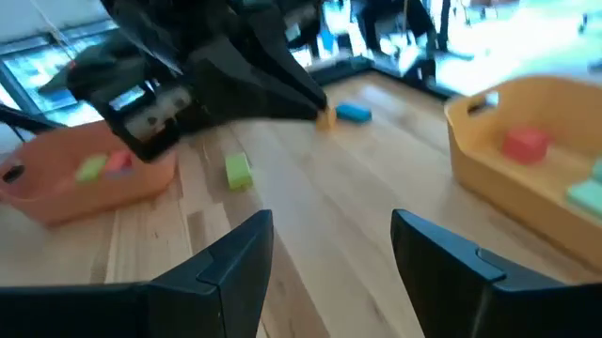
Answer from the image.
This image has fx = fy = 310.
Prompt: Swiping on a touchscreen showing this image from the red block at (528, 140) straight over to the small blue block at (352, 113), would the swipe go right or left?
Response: left

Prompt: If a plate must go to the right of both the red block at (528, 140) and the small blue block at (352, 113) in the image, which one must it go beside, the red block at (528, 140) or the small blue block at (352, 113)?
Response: the red block

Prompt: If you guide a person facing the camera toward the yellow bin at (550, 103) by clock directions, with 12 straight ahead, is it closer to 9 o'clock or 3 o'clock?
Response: 9 o'clock

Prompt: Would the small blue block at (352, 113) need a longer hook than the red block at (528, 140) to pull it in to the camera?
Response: yes

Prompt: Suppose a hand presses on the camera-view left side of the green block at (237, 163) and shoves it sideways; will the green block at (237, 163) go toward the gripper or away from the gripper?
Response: toward the gripper

